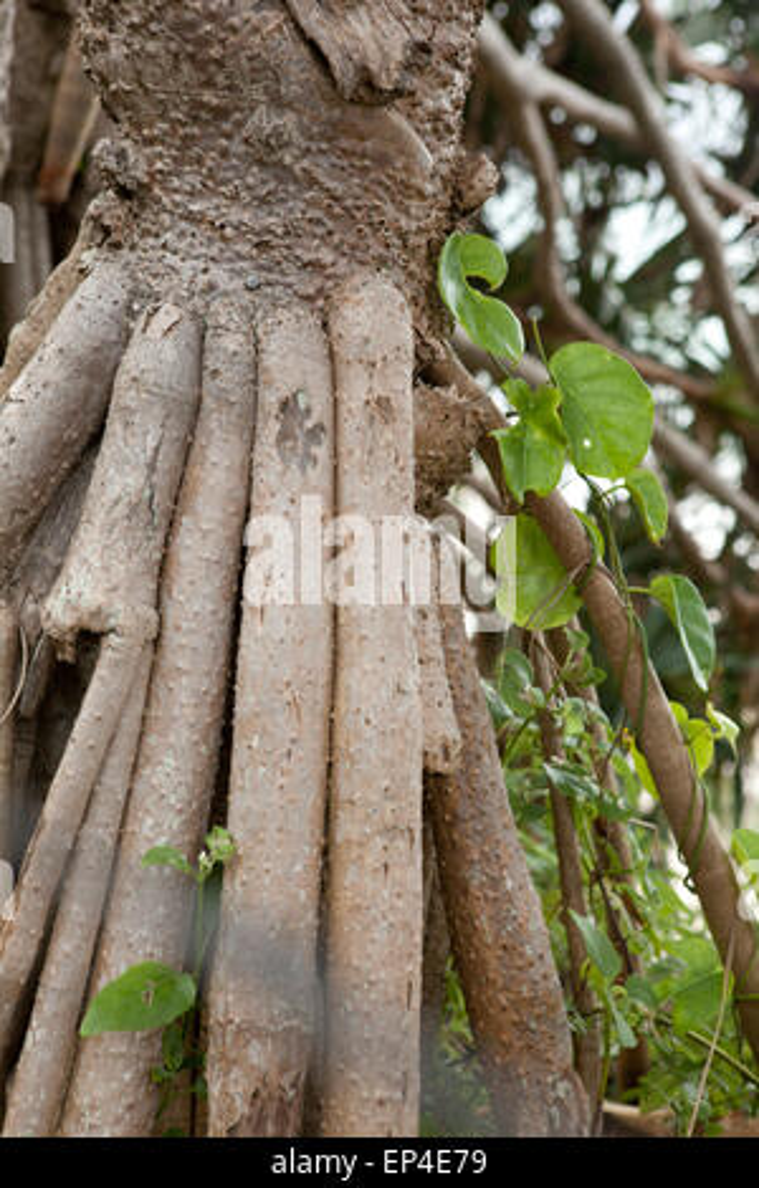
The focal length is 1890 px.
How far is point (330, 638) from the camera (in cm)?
119.4
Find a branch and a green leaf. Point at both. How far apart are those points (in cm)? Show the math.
Branch: pixel (567, 885), depth ≈ 140.9 cm
Green leaf: pixel (603, 410), depth ≈ 130.6 cm
Gap in the image plane ≈ 34.4 cm
Depth gap = 140.9 − 130.6 = 10.3 cm
Distance = √(gap in the image plane² + depth gap²) = √(34.4² + 10.3²) = 35.9 cm
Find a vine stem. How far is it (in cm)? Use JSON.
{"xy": [714, 1037], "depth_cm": 128.4}
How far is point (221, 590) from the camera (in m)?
1.218
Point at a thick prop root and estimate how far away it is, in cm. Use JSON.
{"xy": [375, 734], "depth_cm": 116.2}
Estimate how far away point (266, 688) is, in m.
1.168
